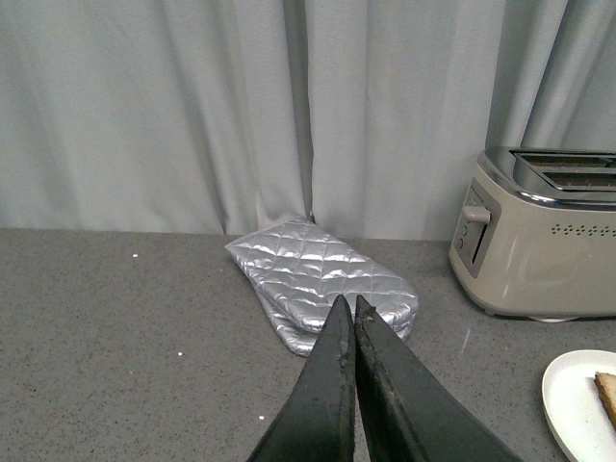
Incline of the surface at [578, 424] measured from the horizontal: 1 deg
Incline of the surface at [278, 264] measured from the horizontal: 4 deg
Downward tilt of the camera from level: 31 deg
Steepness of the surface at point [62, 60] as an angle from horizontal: 88 deg
